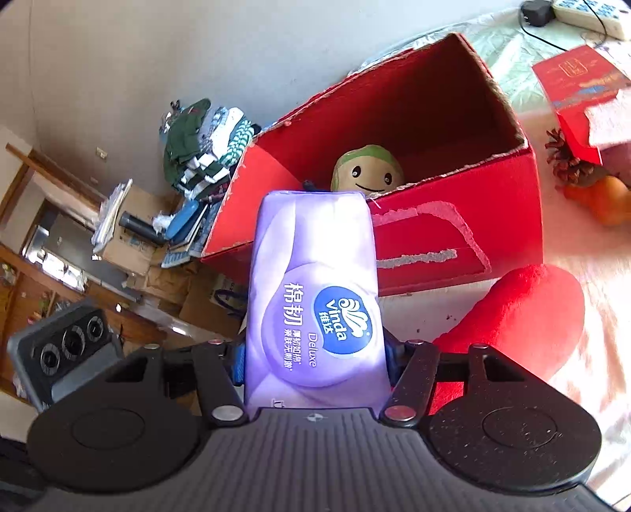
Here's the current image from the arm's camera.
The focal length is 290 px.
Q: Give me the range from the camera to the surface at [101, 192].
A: Roughly 165 cm
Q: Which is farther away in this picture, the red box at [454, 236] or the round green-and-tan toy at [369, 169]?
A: The round green-and-tan toy
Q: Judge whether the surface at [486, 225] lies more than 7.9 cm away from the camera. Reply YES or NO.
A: YES
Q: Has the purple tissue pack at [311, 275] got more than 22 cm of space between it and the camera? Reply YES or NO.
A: NO
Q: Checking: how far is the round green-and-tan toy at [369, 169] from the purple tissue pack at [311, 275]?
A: Roughly 18 cm
